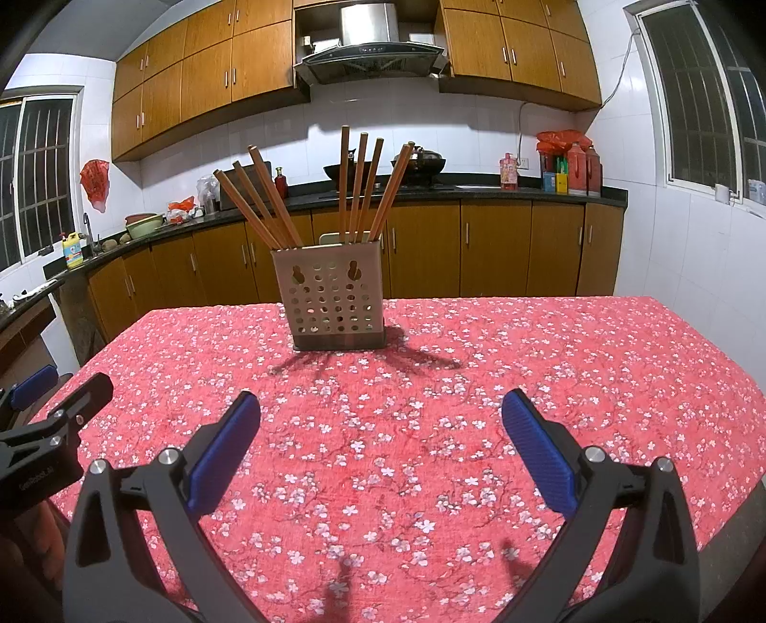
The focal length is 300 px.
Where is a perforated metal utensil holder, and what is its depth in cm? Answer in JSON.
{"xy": [331, 286], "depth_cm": 35.7}
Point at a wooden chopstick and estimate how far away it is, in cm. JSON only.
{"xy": [267, 182], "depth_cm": 28.9}
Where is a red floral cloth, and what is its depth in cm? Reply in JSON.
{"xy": [381, 494], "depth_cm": 19.9}
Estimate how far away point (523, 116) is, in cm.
162.3
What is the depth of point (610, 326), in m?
0.393
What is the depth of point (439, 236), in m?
1.474
